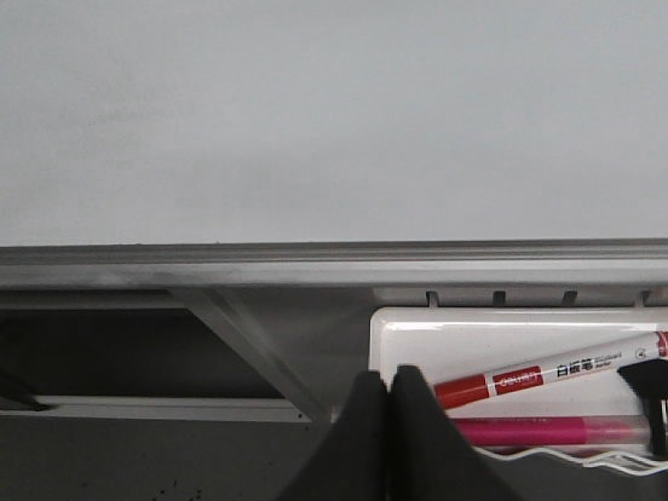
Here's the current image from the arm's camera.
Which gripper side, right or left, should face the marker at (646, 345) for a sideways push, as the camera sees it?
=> Right
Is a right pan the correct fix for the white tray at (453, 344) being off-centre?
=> Yes
